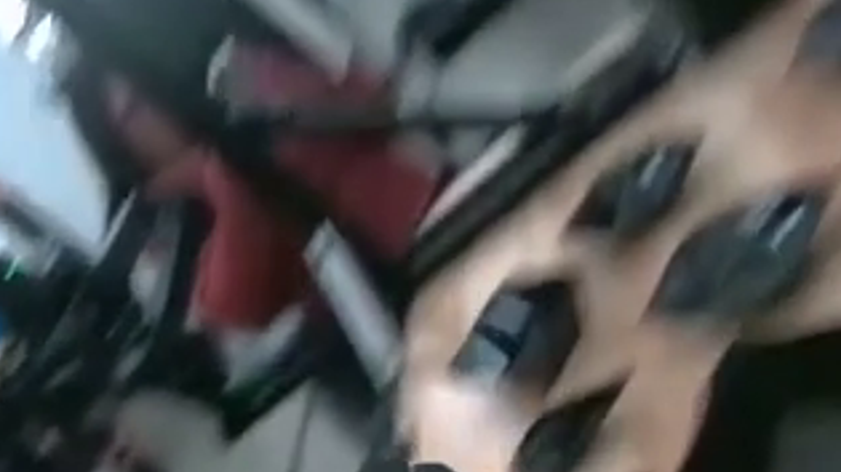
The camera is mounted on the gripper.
Exceeds 180 mm in width: the glossy black teardrop-shaped mini plate seen at (735, 273)? Yes or no?
Answer: no
